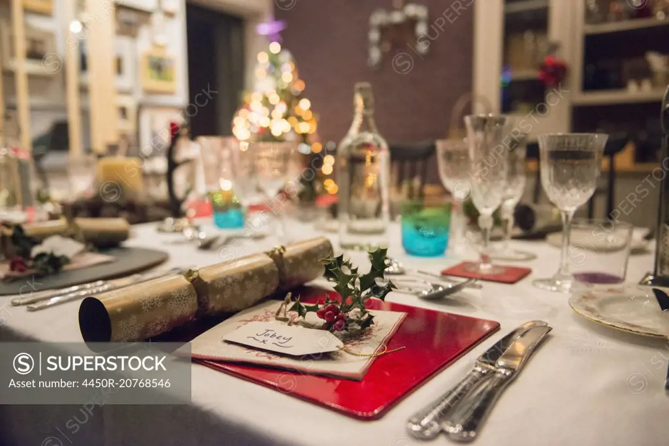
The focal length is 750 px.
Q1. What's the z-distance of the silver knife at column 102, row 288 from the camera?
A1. about 91.9cm

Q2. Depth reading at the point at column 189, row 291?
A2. about 76.3cm

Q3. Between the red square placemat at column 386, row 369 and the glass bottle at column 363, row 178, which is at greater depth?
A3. the glass bottle

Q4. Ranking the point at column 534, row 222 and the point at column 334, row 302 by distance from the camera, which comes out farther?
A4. the point at column 534, row 222

